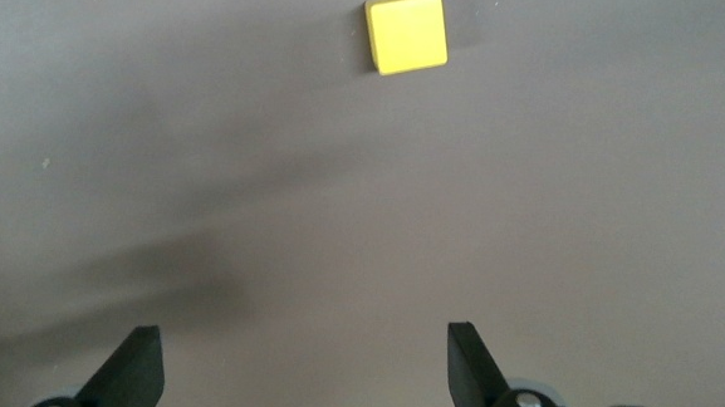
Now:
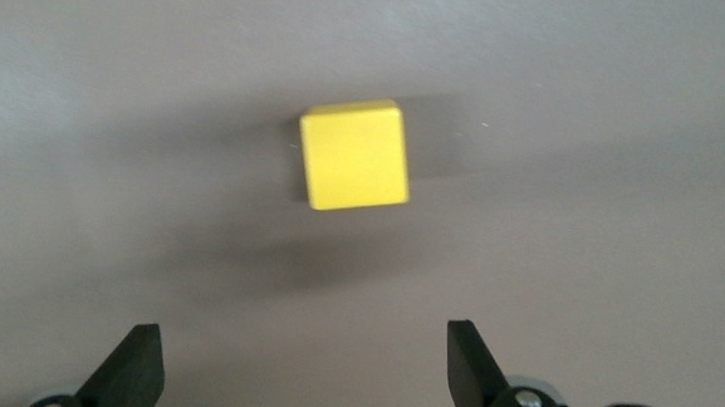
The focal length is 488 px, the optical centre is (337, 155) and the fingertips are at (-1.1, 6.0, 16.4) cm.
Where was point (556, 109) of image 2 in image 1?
out of view
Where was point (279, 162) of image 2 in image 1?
[342, 46]
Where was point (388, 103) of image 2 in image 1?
out of view
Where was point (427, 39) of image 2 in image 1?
out of view
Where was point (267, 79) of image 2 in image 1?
out of view
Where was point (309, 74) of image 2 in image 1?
out of view
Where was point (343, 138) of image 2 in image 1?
[400, 19]
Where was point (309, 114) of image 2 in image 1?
[372, 4]
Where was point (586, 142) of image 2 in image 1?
[573, 12]
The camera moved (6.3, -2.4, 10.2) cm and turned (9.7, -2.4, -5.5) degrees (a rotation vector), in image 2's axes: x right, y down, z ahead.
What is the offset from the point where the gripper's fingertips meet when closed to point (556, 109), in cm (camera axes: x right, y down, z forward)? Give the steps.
Same point in image 1: out of view, so can't triangulate
Depth by eye ~ 28.8 cm
Right of the camera = (x - centre x) * depth / focal length = (556 - 337) * 28.8 / 488 = 12.9 cm
Down from the camera = (y - centre y) * depth / focal length = (109 - 155) * 28.8 / 488 = -2.7 cm
From the fingertips = (right, down, depth) - fingertips = (12.9, -2.7, 28.8) - (-1.1, 6.0, 16.4) = (14.0, -8.7, 12.4) cm
Would the fingertips close on that exact spot? no
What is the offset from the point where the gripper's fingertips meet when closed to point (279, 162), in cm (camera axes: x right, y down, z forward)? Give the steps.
Same point in image 1: (342, 46)
Lens distortion: small
Corrected for the turn = (342, 46) rotated by (-9.7, 2.4, 5.5) degrees = (368, 132)
Shift in x = 368 - 279 = 89 px
Pixels from centre = 368 - 337 = 31 px
Depth = (focal length * move right - pixels from centre * move ahead) / shift = (488 * 6.3 - 31 * 10.2) / 89 = (3074.4 - 316.2) / 89 = 2758.2 / 89 = 31.0 cm
Right of the camera = (x - centre x) * depth / focal length = (279 - 337) * 31.0 / 488 = -3.7 cm
Down from the camera = (y - centre y) * depth / focal length = (162 - 155) * 31.0 / 488 = 0.4 cm
From the fingertips = (right, down, depth) - fingertips = (-3.7, 0.4, 31.0) - (-1.1, 6.0, 16.4) = (-2.6, -5.6, 14.6) cm
Would the fingertips close on that exact spot? no
